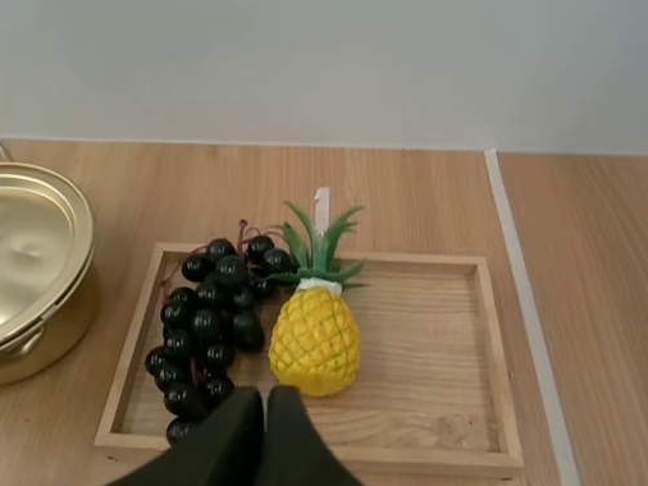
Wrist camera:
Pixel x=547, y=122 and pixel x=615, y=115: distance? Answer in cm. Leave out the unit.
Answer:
6.0
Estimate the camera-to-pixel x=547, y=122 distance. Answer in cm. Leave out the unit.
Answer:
47.2
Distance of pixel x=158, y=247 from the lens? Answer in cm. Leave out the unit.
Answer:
39.1
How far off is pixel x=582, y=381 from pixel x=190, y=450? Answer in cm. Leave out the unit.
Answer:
34.4
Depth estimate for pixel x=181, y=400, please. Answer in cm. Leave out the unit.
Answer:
28.4
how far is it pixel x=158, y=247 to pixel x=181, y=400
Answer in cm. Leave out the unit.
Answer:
14.7
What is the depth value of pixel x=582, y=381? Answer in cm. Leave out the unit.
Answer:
34.6
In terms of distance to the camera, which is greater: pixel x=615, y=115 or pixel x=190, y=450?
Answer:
pixel x=615, y=115
